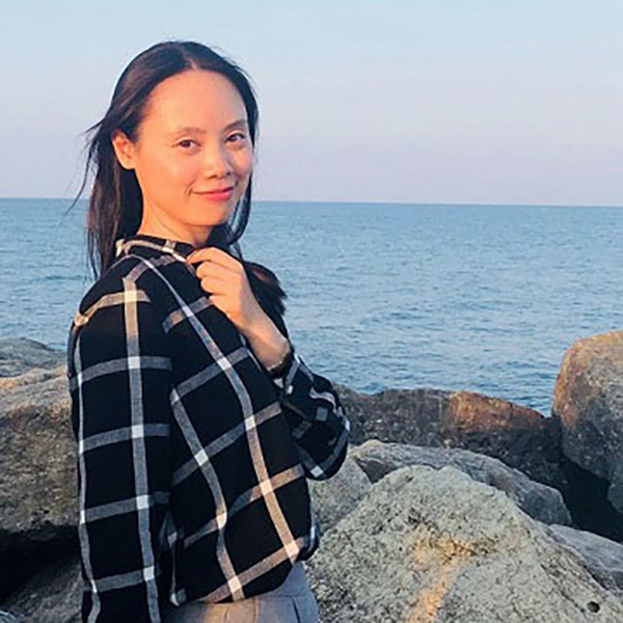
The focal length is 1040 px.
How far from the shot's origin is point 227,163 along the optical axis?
2.51 metres

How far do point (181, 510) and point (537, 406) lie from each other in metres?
21.4

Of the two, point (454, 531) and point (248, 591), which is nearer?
point (248, 591)

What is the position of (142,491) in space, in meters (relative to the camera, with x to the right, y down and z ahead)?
(-0.35, 0.37, 2.14)

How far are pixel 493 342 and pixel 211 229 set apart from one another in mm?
31136

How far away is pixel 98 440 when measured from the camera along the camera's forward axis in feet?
7.02

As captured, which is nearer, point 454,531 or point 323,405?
point 323,405

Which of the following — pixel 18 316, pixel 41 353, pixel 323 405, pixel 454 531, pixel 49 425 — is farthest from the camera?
pixel 18 316

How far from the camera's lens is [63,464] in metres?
5.56

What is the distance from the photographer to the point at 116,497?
84.0 inches

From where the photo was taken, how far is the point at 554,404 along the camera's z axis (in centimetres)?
1165

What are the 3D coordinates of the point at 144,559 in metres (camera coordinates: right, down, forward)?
(-0.34, 0.51, 2.14)

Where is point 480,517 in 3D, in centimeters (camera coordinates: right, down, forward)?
(71, 86, 436)

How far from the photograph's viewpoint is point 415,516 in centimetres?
446

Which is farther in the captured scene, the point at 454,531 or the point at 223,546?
the point at 454,531

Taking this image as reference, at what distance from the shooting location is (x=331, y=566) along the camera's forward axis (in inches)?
176

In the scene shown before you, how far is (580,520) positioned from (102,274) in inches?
346

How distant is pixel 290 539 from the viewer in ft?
7.76

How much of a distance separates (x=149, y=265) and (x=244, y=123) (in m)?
0.47

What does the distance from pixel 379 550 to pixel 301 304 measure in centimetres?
3811

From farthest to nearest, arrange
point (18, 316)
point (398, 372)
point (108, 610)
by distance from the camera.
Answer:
point (18, 316) → point (398, 372) → point (108, 610)

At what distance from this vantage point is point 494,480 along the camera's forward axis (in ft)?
26.9

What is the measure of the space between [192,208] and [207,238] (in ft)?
0.41
